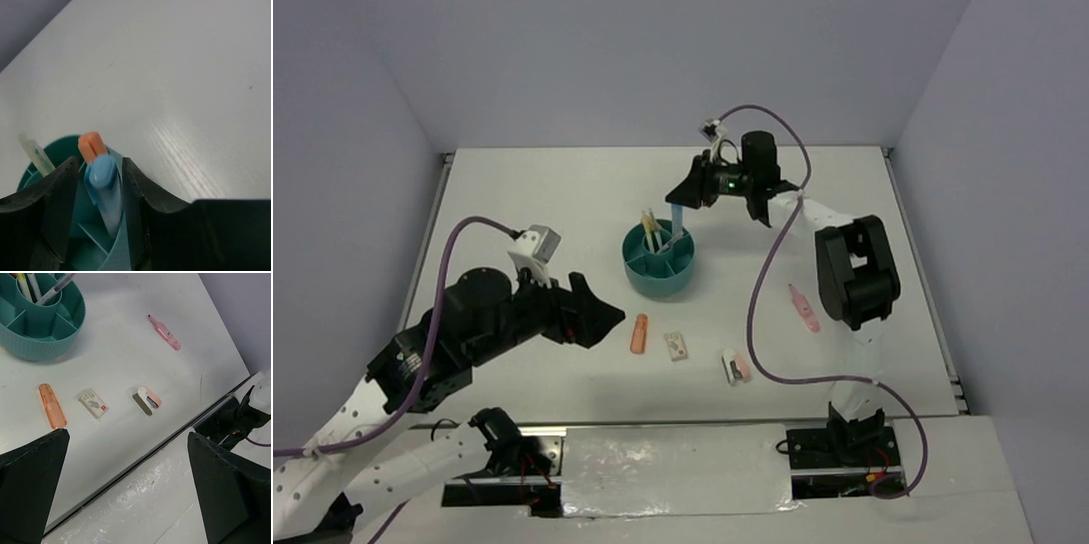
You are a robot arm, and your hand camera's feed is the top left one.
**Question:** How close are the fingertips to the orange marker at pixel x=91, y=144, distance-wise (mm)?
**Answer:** 51 mm

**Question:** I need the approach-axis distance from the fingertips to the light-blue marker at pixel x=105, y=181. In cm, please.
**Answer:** 0.7 cm

